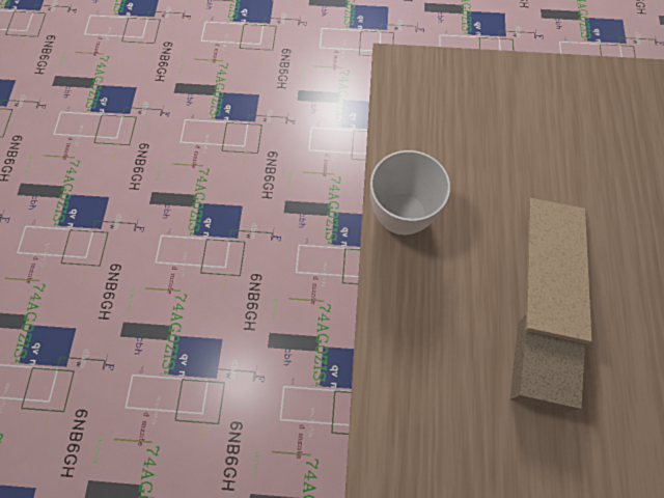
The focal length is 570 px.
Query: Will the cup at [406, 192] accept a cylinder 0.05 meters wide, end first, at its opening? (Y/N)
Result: Y.
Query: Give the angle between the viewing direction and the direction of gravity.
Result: 22°.
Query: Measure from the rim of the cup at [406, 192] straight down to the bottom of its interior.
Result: 0.08 meters.
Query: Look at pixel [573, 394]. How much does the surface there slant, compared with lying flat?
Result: 0°.
